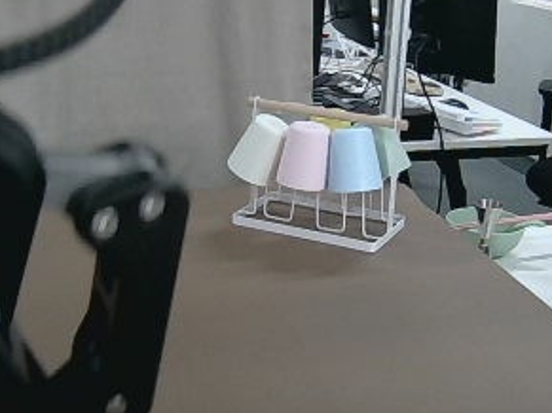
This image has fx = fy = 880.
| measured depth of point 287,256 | 117.9 cm |
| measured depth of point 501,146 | 223.4 cm |
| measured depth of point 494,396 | 85.1 cm |
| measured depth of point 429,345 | 94.7 cm |
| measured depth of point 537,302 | 105.9 cm |
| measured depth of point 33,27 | 187.9 cm |
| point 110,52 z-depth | 193.1 cm |
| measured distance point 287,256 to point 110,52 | 93.2 cm |
